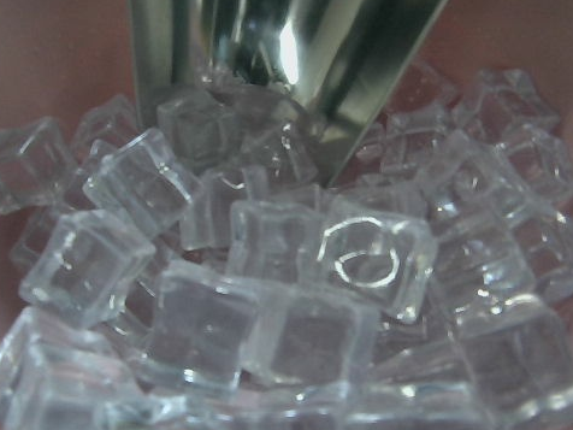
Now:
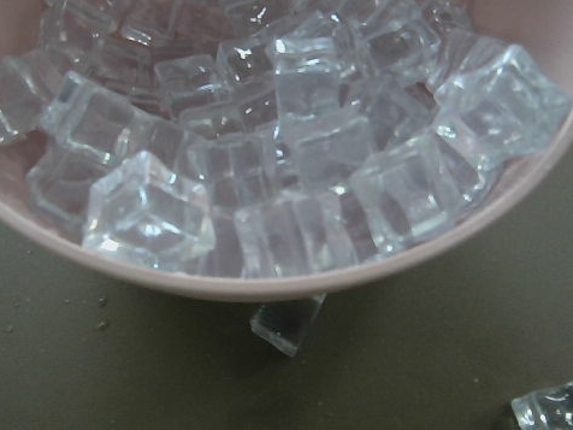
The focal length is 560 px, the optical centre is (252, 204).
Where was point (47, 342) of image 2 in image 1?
hidden
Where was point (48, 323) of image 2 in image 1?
hidden
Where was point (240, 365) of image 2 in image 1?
out of view
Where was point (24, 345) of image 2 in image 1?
hidden
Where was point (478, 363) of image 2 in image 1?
out of view
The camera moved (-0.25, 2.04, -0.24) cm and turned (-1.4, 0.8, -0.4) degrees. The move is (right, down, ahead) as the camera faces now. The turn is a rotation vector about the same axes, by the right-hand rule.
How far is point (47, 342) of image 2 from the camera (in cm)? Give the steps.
Same point in image 1: hidden, so can't triangulate
Depth ~ 21.3 cm
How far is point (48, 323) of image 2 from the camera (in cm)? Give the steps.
Same point in image 1: hidden, so can't triangulate
Depth ~ 21.6 cm
